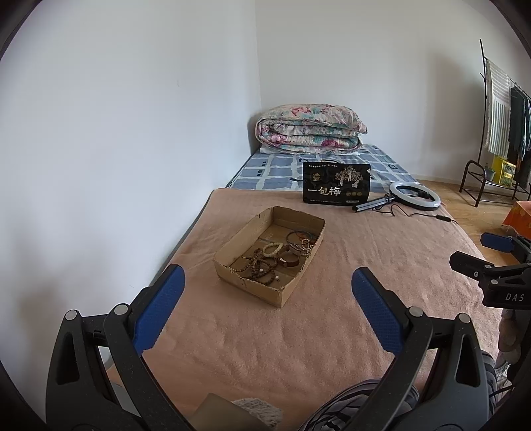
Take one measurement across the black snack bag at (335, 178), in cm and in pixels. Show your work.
True span ≈ 14.8 cm
Endpoints: (334, 205), (337, 162)
Span in pixels = √((337 − 334)² + (205 − 162)²) = 43 px
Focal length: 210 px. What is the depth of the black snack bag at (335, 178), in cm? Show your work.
Distance = focal length × true span ÷ span in pixels = 210 × 14.8 ÷ 43 = 72.3 cm
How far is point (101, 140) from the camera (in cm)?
26.9
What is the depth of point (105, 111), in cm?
26.4
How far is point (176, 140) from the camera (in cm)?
52.2
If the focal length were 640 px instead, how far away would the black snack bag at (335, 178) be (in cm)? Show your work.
Distance = focal length × true span ÷ span in pixels = 640 × 14.8 ÷ 43 = 220.3 cm
